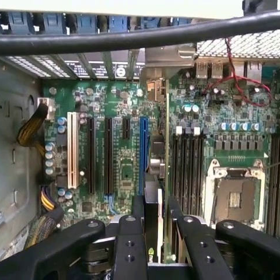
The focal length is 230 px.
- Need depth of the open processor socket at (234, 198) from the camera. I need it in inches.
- ~11.3 inches
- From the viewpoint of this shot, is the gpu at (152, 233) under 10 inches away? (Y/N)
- Y
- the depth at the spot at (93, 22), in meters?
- ~0.144 meters
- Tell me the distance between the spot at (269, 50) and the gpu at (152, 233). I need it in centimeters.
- ~19.9 centimeters
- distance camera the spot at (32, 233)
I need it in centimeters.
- ~19.4 centimeters
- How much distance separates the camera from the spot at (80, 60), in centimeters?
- ~19.2 centimeters
